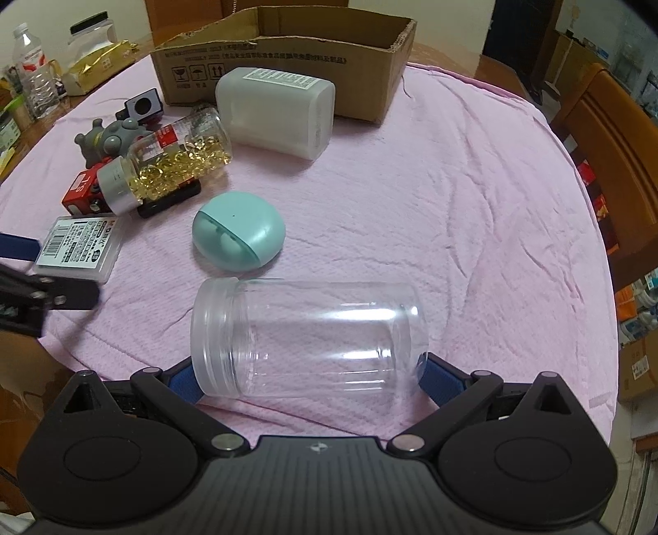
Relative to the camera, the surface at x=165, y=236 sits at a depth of 19.2 cm.
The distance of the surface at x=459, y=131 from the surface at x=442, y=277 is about 18.1 cm.
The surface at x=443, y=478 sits 4.4 cm from the camera.
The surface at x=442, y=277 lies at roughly 17.8 cm from the camera.
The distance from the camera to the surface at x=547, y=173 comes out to 23.8 cm.
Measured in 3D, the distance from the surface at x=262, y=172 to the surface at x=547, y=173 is 28.3 cm.
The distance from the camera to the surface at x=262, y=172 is 22.2 cm.
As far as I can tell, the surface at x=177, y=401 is 7.1 cm from the camera.
